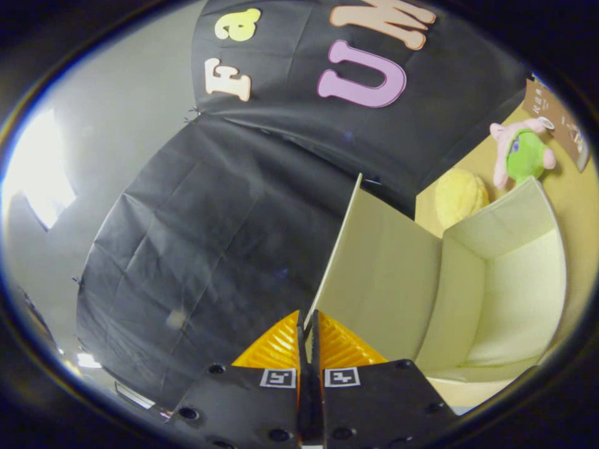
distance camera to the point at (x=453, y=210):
40.2 cm.
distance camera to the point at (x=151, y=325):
59.3 cm.
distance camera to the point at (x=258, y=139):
97.8 cm.
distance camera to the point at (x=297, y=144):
97.3 cm.
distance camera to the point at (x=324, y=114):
78.0 cm.
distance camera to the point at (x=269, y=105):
84.9 cm.
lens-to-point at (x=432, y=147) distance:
65.4 cm.
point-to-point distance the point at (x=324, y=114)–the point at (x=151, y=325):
129.1 cm.
